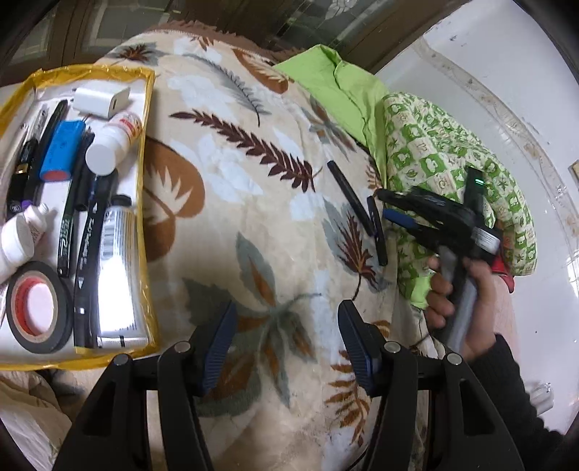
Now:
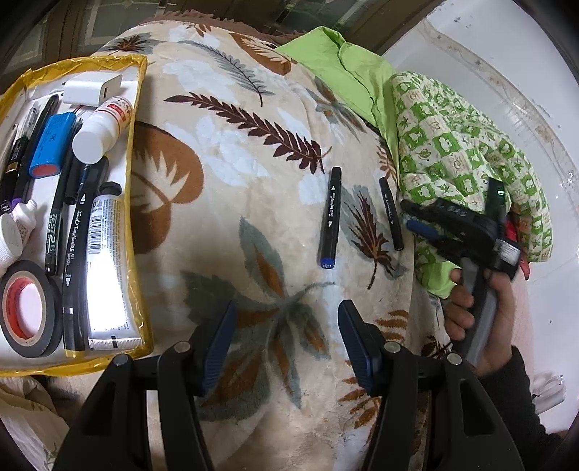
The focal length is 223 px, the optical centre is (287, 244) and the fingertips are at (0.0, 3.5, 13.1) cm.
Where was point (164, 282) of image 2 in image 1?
[169, 288]
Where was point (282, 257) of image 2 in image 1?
[273, 270]
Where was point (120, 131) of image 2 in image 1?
[130, 146]
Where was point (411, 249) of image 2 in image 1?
[394, 264]
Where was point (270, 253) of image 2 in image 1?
[263, 265]
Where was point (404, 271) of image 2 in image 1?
[387, 285]
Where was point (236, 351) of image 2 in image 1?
[231, 353]
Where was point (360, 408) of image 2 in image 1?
[345, 409]
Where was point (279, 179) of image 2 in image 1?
[273, 197]
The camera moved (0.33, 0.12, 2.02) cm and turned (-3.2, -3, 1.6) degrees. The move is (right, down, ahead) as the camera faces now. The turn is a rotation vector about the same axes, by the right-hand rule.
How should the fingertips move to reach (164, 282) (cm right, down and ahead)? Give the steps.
Same point in image 1: (169, 288)
Lens distortion: significant, but it mostly cancels in the depth
Corrected for the turn = (169, 288) rotated by (3.2, 3, -1.6) degrees = (186, 277)
Disparity in x = 186 - 164 = 22 px
Pixels from centre = 186 - 287 = -101 px
Depth = (focal length × move right - pixels from centre × move ahead) / disparity = (223 × 0.33 - (-101) × 2.02) / 22 = (73.59 - (-204.02)) / 22 = 277.61 / 22 = 12.6 cm
Right of the camera ≈ -7.8 cm
Down from the camera ≈ 2.4 cm
From the fingertips = (right, down, depth) - fingertips = (-7.8, 2.4, 12.6) - (0.0, 3.5, 13.1) = (-7.8, -1.1, -0.5) cm
Would closing now pinch that exact spot? no
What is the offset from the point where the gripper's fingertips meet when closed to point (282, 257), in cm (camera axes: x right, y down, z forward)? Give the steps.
Same point in image 1: (273, 270)
Lens distortion: small
Corrected for the turn = (273, 270) rotated by (3.2, 3, -1.6) degrees = (285, 258)
Disparity in x = 285 - 282 = 3 px, too small to triangulate
Depth by eye ≈ 19.5 cm
Right of the camera = (x - centre x) × depth / focal length = (282 - 287) × 19.5 / 223 = -0.4 cm
Down from the camera = (y - centre y) × depth / focal length = (257 - 244) × 19.5 / 223 = 1.1 cm
From the fingertips = (right, down, depth) - fingertips = (-0.4, 1.1, 19.5) - (0.0, 3.5, 13.1) = (-0.4, -2.4, 6.4) cm
Would closing now pinch that exact spot? no
